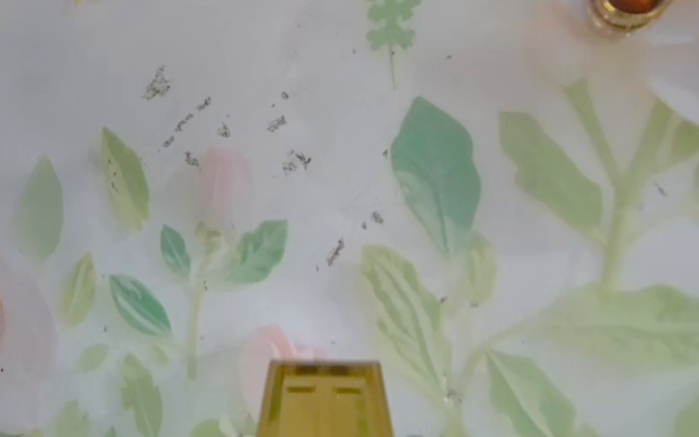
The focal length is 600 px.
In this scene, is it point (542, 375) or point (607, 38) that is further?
point (542, 375)

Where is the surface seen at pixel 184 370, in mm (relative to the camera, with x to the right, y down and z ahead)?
(-74, 61, 276)

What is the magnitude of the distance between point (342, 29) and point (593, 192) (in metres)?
0.104

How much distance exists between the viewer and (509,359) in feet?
0.747

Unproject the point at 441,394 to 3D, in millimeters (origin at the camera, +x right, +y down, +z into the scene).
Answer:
(33, 59, 239)

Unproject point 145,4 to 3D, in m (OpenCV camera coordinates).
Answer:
(-0.090, -0.087, 0.248)

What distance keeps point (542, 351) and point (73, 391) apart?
0.218 metres

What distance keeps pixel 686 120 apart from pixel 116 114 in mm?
224

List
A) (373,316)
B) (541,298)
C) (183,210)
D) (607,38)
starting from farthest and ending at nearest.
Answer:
(183,210)
(373,316)
(541,298)
(607,38)

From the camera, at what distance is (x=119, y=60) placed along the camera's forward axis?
258 millimetres

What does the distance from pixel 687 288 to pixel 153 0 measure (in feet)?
0.740

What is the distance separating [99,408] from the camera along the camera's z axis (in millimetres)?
297

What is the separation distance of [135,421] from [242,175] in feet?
0.408

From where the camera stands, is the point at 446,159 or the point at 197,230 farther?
the point at 197,230

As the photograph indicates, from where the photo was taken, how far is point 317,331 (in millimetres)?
251

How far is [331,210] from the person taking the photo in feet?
0.784

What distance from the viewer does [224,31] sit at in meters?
0.239

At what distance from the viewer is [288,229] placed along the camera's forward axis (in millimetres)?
246

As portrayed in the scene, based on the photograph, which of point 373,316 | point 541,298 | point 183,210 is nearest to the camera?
point 541,298

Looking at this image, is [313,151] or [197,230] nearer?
[313,151]

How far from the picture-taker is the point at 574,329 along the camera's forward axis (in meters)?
0.218

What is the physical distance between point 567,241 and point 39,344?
251 mm

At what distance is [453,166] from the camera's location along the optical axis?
0.721 ft
